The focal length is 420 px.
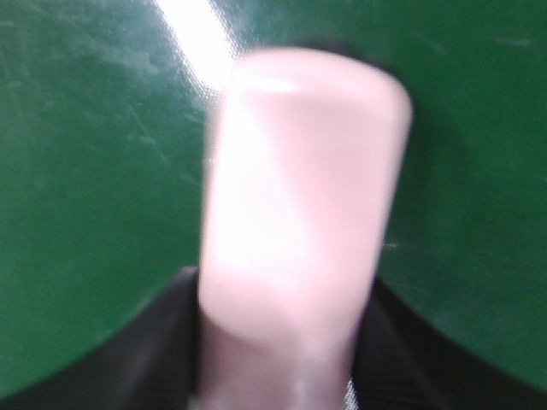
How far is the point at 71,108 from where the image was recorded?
151mm

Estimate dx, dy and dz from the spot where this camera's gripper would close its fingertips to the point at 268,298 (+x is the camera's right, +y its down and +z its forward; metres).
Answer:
(-0.001, -0.005, -0.019)

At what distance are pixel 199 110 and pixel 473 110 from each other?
3.46 inches

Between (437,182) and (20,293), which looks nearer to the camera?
(437,182)

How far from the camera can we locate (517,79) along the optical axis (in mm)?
128

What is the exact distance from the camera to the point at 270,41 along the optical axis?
0.135 meters

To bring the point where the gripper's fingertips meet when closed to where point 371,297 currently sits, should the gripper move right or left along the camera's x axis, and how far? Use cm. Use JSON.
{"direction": "right", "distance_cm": 2.2}

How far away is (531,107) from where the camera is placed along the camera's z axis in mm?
130

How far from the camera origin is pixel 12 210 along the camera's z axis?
165 millimetres

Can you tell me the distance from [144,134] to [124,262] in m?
0.052

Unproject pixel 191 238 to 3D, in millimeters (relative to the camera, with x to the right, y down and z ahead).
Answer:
(-31, 17, 159)

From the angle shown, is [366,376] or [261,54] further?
[261,54]

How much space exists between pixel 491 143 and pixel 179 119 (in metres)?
0.102

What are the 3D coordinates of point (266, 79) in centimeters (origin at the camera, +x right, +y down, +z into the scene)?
(-0.1, -2.4, 9.1)

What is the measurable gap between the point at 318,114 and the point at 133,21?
8.2 cm

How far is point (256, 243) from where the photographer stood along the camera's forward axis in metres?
0.100

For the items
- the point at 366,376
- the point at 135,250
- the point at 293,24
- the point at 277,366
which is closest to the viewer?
the point at 366,376

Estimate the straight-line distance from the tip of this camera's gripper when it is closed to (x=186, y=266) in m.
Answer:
0.053

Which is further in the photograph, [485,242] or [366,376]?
[485,242]

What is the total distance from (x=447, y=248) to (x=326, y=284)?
0.066 metres

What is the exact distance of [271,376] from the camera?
101mm

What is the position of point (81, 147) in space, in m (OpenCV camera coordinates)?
(-0.069, -0.016, 0.154)

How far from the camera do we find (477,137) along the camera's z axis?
0.135 m

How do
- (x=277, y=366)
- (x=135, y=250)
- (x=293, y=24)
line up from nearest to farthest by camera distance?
1. (x=277, y=366)
2. (x=293, y=24)
3. (x=135, y=250)

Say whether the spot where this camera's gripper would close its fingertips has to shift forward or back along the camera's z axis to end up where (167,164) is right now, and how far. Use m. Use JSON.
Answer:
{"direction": "forward", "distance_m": 0.031}

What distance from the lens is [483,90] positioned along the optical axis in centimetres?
13.1

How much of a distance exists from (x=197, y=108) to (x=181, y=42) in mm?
21
